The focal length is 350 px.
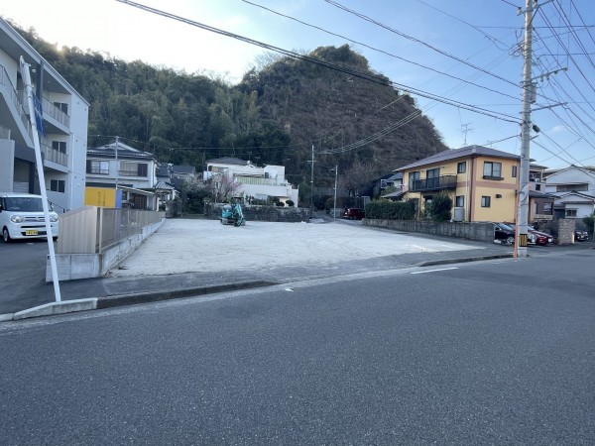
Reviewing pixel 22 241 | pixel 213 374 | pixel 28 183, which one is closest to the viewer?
pixel 213 374

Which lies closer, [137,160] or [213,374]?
[213,374]

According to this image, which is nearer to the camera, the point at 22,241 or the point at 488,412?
the point at 488,412

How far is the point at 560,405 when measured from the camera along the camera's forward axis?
109 inches

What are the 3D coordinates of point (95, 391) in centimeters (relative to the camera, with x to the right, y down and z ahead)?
(-163, 137, 286)

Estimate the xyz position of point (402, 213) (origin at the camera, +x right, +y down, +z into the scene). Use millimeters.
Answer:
(9933, -894, 33531)

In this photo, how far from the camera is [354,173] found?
61.4 m

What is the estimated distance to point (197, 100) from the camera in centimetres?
6156

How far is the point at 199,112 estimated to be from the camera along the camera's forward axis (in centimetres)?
5841

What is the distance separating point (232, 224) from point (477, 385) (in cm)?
2502

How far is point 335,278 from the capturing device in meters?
8.57

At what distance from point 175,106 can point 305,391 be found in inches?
2394

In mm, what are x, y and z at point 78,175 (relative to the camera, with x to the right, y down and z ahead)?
(-16726, -3603, 27016)

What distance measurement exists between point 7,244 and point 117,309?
9728 millimetres

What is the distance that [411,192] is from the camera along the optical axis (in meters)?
37.5

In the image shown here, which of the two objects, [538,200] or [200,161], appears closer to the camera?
[538,200]

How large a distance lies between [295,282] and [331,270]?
6.43 feet

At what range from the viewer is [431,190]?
33.4 metres

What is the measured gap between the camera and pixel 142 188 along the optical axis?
38.8 m

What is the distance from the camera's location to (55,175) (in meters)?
24.6

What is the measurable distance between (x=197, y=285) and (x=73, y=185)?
80.2ft

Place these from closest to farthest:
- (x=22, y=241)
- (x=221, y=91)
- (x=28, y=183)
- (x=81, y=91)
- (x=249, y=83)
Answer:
1. (x=22, y=241)
2. (x=28, y=183)
3. (x=81, y=91)
4. (x=221, y=91)
5. (x=249, y=83)

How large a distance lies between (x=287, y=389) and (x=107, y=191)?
46.8 feet
